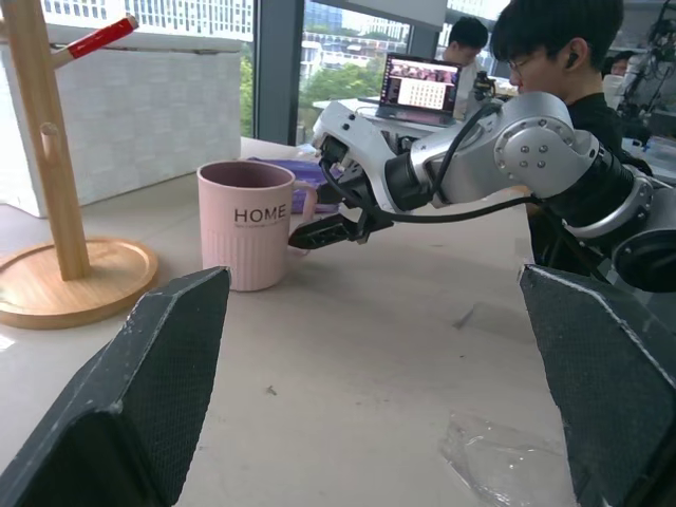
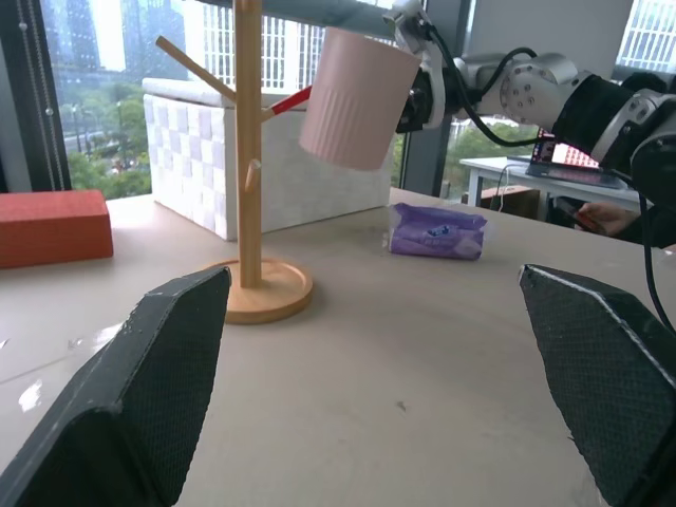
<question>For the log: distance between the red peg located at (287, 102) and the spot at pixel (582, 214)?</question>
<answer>About 90.5 cm.</answer>
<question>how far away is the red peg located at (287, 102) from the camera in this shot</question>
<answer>About 36.2 cm.</answer>
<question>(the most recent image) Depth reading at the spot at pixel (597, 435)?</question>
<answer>About 6.8 cm.</answer>
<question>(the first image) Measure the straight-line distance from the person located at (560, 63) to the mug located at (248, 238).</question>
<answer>About 80.0 cm.</answer>
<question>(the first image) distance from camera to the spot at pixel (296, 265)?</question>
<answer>About 39.2 cm.</answer>
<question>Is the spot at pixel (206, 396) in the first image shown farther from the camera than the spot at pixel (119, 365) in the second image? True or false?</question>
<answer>True.</answer>
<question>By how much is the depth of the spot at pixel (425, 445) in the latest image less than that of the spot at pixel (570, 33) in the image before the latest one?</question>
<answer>53.5 cm.</answer>
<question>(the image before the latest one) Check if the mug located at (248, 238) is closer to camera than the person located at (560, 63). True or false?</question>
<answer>True.</answer>
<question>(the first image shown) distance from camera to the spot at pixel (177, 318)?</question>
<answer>About 7.2 cm.</answer>
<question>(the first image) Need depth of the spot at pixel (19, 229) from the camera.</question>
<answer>About 40.7 cm.</answer>
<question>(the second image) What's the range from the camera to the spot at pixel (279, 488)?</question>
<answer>About 21.3 cm.</answer>
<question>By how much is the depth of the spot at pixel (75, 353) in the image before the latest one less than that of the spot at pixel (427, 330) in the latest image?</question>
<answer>9.2 cm.</answer>
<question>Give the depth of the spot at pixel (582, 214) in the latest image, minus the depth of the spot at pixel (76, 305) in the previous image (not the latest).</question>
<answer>71.0 cm.</answer>
